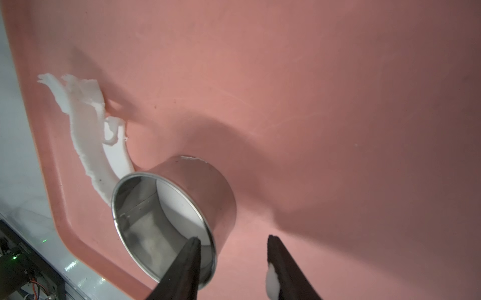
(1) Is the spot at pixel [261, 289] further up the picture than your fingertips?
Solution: no
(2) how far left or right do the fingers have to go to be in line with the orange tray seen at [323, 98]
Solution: 42 millimeters to the right
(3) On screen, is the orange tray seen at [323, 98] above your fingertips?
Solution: yes
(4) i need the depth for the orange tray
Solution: 81 millimeters
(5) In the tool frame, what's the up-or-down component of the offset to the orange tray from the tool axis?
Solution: 73 millimeters up
